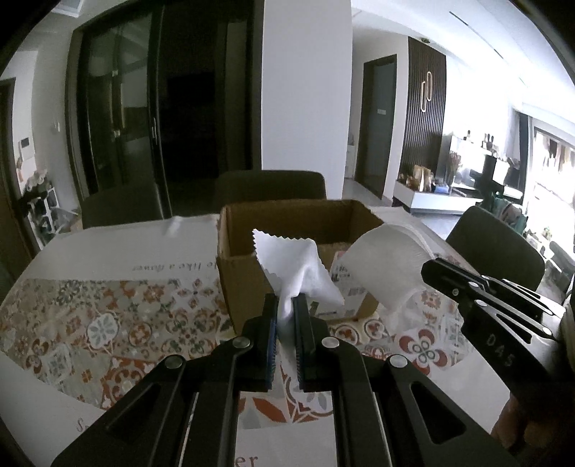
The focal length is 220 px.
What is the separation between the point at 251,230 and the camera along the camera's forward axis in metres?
0.372

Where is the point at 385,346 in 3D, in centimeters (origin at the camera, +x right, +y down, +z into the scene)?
(15.6, 15.9, 29.3)

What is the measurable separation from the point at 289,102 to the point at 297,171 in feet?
2.644

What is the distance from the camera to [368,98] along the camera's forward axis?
2.760 m

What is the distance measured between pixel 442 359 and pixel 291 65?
1.538m

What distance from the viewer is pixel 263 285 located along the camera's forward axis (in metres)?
0.254

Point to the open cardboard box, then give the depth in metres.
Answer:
[248,283], 0.247 metres

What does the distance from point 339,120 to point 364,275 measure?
1442 millimetres

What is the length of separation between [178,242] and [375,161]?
319.6cm

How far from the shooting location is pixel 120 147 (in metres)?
1.204

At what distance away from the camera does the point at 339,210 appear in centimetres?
38.3

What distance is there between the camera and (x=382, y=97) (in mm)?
2416

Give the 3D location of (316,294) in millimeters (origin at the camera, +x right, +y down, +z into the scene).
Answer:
(20, 31, 134)

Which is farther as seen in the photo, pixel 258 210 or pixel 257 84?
pixel 257 84

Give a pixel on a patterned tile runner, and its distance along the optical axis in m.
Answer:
[107,316], 0.306 m

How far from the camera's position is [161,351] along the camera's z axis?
0.273 metres

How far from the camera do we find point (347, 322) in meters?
0.338

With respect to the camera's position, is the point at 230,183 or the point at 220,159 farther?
the point at 220,159

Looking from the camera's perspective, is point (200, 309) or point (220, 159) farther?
point (220, 159)
